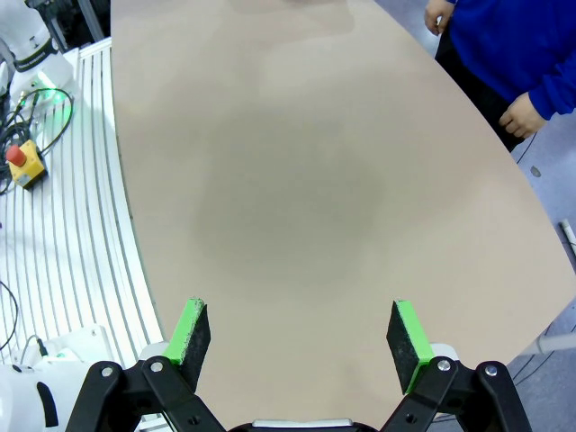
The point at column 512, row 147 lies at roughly 76.8 cm from the camera.
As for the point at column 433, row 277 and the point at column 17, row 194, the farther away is the point at column 17, row 194.
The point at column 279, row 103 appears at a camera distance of 48.0 cm.
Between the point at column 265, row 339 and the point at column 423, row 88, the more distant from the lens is the point at column 423, row 88.
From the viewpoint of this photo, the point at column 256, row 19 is 57.0 cm away.
